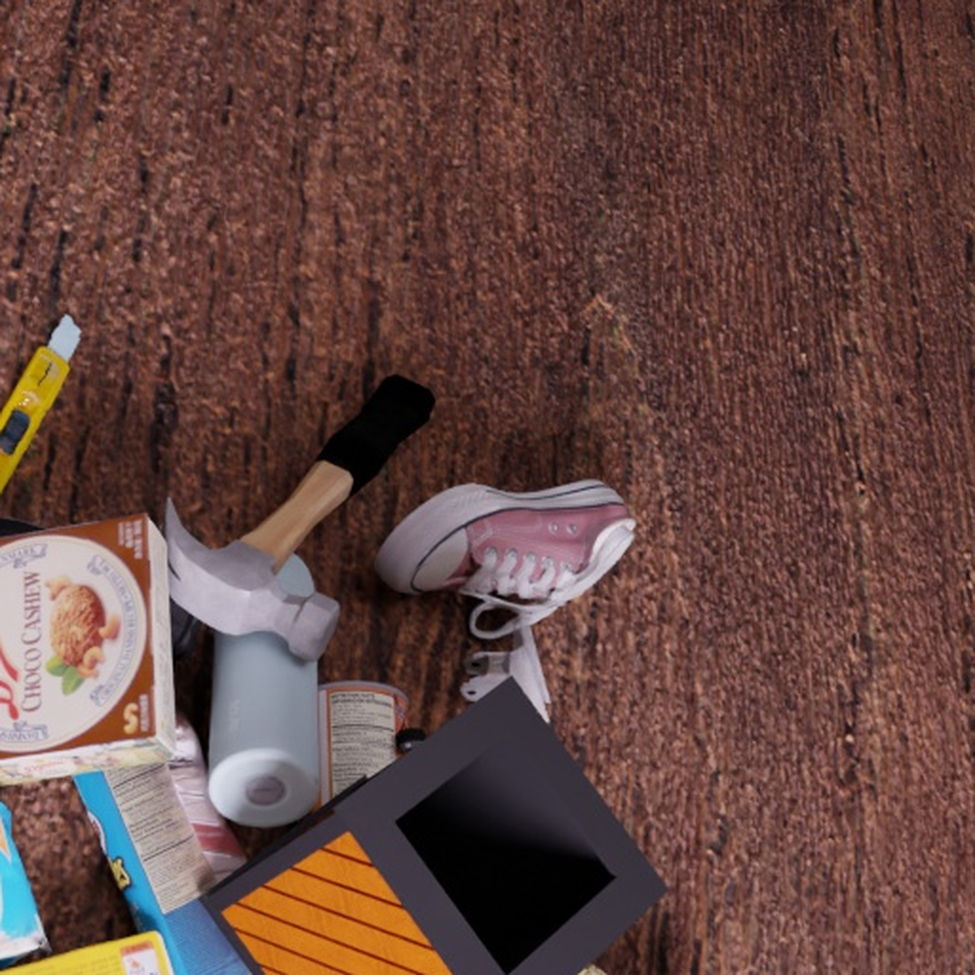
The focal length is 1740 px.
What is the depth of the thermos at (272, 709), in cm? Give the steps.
Opposite edges: (289, 557), (288, 824)
Real size across the view ~ 16.5 cm
Size in the image = sqrt((289 - 288)**2 + (824 - 557)**2) = 267 px
Distance = focal length * real size / size in the image = 1740 * 16.5 / 267 = 107.5 cm
